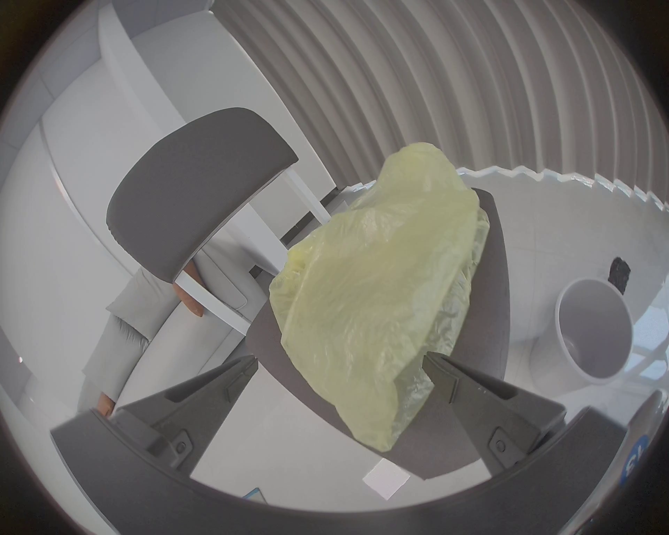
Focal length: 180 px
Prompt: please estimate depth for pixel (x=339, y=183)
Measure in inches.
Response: 77.6 in or so.

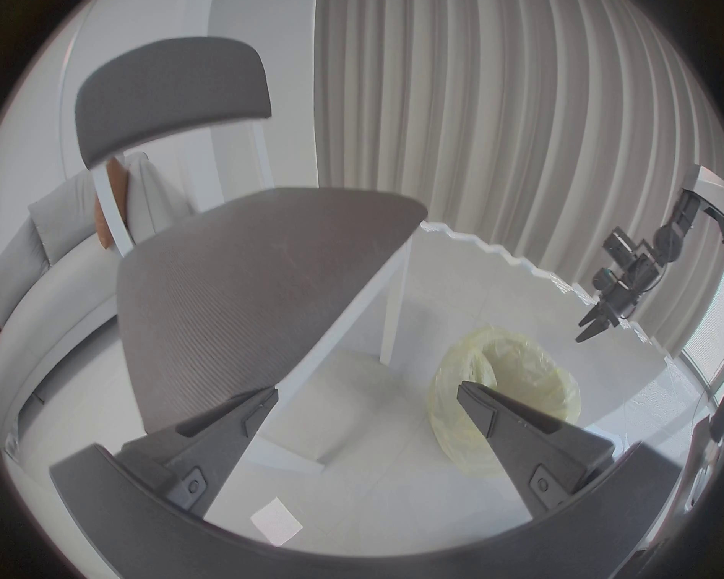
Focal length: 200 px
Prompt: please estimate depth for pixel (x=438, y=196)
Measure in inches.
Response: 49.1 in or so.

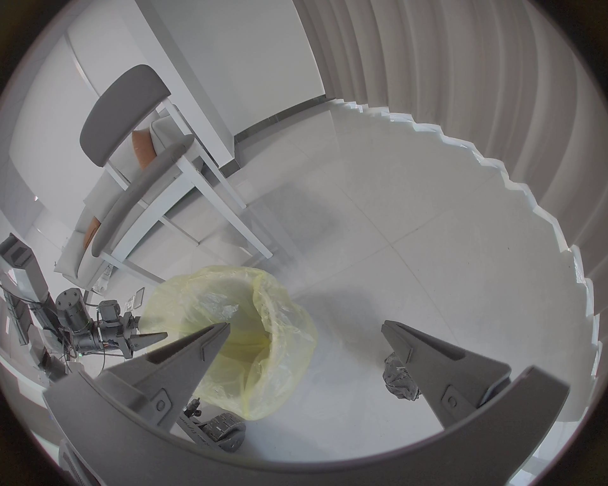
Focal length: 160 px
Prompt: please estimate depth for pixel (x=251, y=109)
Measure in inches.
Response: 53.2 in or so.

